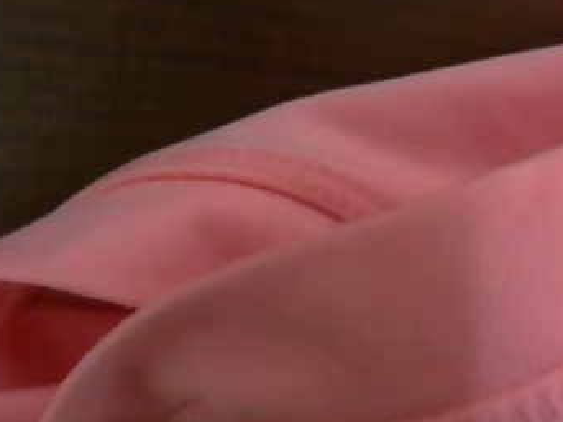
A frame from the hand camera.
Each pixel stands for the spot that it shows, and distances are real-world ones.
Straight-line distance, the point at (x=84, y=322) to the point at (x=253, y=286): 1 inch.
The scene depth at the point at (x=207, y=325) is 3 inches.
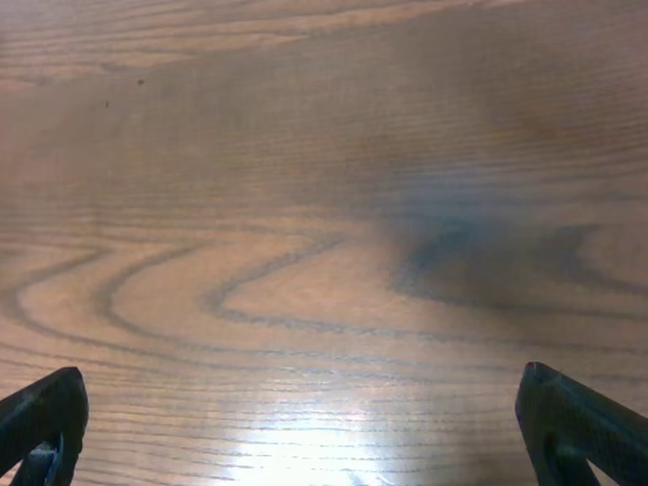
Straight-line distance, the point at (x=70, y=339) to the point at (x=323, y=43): 12 inches.
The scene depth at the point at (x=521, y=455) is 10 inches.
